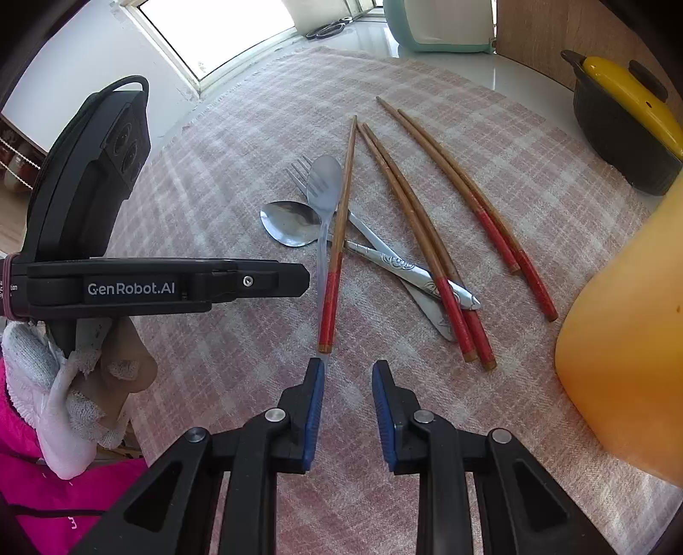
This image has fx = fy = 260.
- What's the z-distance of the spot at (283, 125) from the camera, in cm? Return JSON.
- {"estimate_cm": 24.6}
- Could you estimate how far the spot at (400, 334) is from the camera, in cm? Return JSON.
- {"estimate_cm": 14.8}
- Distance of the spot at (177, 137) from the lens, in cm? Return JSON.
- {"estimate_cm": 35.3}
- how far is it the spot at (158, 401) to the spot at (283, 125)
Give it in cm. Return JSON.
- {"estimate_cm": 31.4}
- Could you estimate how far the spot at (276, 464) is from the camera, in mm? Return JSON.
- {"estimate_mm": 65}
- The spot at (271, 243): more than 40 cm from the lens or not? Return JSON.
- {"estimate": false}
